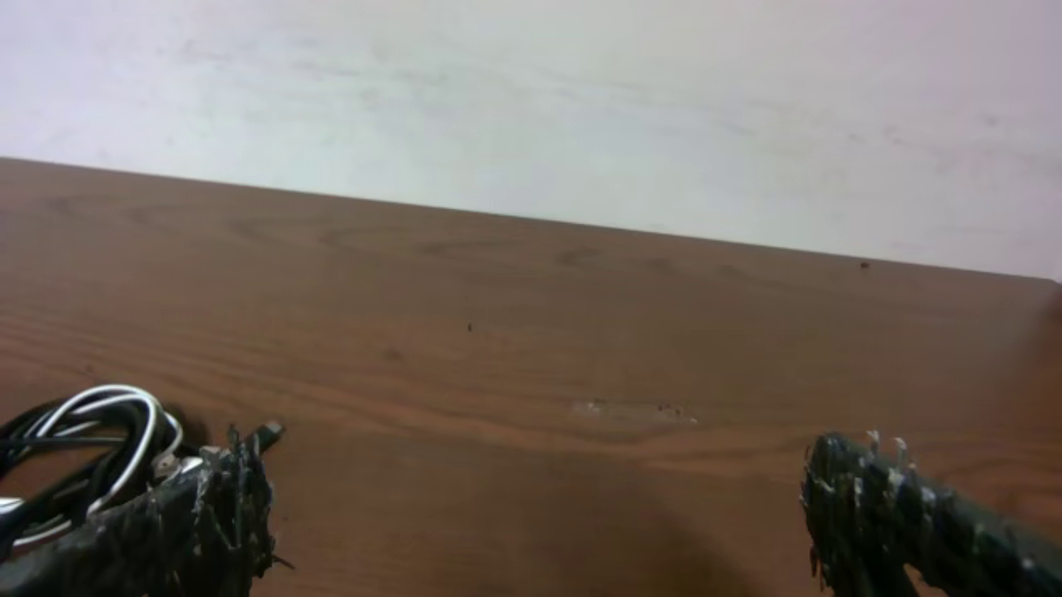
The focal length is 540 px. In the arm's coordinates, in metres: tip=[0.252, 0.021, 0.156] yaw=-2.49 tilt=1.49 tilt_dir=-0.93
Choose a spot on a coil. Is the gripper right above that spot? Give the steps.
Coil: at (83, 440)
Where the gripper would land: below the image
Gap right in the image ≈ -0.229 m
Gap up in the image ≈ 0.146 m
Image right, in the arm's axes = (cos(yaw), sin(yaw)) = (cos(-2.49), sin(-2.49)) = (-0.795, -0.606)
Image up, in the arm's axes = (-sin(yaw), cos(yaw)) = (0.606, -0.795)
Move = gap right × image right + gap up × image up = -0.229 × (-0.795, -0.606) + 0.146 × (0.606, -0.795) = (0.271, 0.023) m
Goal = tip + move = (0.252, 0.021) + (0.271, 0.023) = (0.523, 0.044) m
Length of the move = √(0.271² + 0.023²) = 0.272 m
Lined up (within 0.02 m)? 0.272 ≥ 0.02, so no
